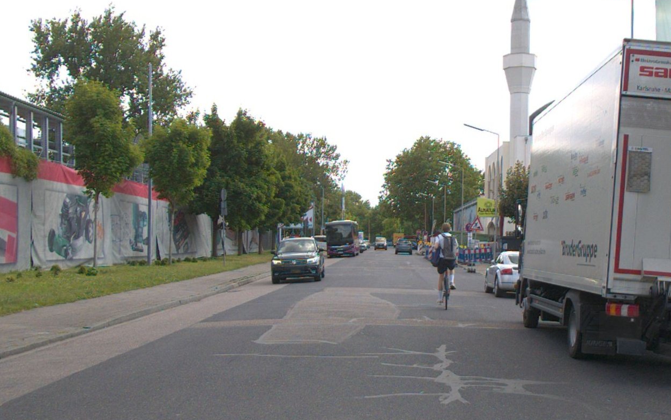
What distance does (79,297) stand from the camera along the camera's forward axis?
2241 cm

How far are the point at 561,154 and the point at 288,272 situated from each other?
21016mm

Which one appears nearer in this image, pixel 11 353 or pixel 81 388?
pixel 81 388

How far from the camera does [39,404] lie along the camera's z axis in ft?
27.6

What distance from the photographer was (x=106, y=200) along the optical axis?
40604 millimetres

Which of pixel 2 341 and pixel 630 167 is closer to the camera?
pixel 630 167

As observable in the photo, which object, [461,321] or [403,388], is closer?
[403,388]

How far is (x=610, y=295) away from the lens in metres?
9.50

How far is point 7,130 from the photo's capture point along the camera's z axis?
98.6 ft

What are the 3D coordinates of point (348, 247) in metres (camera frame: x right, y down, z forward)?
(1.16, 3.24, 79.75)

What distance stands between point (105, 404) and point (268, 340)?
491 centimetres

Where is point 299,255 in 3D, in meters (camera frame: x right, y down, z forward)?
(-1.32, 1.62, 32.73)

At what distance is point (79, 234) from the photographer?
37.3 m

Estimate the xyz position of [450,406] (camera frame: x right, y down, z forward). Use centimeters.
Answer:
(105, 172, 786)

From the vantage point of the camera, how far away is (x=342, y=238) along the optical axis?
79.9 meters

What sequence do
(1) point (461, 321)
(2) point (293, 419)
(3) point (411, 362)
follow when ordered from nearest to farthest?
1. (2) point (293, 419)
2. (3) point (411, 362)
3. (1) point (461, 321)

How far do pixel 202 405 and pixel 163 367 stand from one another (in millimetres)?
2818

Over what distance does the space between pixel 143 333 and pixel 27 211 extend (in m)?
18.7

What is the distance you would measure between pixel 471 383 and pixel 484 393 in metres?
0.70

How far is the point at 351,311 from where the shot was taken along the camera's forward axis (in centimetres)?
1762

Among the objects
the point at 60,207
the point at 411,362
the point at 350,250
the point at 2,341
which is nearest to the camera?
the point at 411,362

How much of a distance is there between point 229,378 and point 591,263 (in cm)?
455

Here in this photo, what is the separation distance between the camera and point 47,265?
3392 cm
